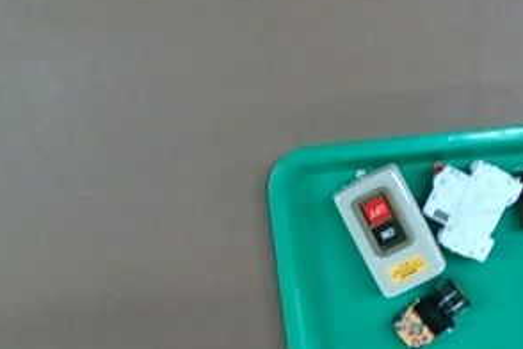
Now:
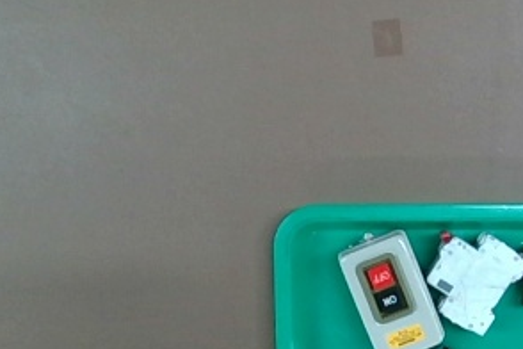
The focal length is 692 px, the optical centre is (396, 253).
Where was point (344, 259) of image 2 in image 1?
[338, 197]
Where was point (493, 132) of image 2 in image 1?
[475, 59]
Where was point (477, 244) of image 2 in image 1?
[470, 171]
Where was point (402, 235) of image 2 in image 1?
[394, 168]
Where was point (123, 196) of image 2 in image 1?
[115, 160]
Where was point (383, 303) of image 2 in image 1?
[381, 237]
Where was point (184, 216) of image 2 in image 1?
[176, 173]
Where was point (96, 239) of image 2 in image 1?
[93, 205]
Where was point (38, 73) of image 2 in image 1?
[17, 45]
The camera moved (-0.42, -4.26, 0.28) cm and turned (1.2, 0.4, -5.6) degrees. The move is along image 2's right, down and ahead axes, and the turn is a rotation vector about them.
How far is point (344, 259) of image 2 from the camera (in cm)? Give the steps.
Same point in image 1: (338, 197)
Lens distortion: small
Without the rotation = (338, 197) rotated by (-1.2, -0.4, 5.6) degrees = (338, 206)
Parallax in y = 206 - 259 = -53 px
Pixels from centre = 206 - 253 = -47 px
Depth = (focal length · move down - pixels from centre · move ahead) / parallax = (692 · (-4.26) - (-47) · 0.28) / (-53) = (-2947.92 - (-13.16)) / (-53) = -2934.76 / (-53) = 55.4 cm
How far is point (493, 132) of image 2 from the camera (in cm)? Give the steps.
Same point in image 1: (475, 59)
Lens distortion: small
Without the rotation = (475, 59) rotated by (-1.2, -0.4, 5.6) degrees = (487, 83)
Parallax in y = 83 - 132 = -49 px
Pixels from centre = 83 - 253 = -170 px
Depth = (focal length · move down - pixels from centre · move ahead) / parallax = (692 · (-4.26) - (-170) · 0.28) / (-49) = (-2947.92 - (-47.6)) / (-49) = -2900.32 / (-49) = 59.2 cm
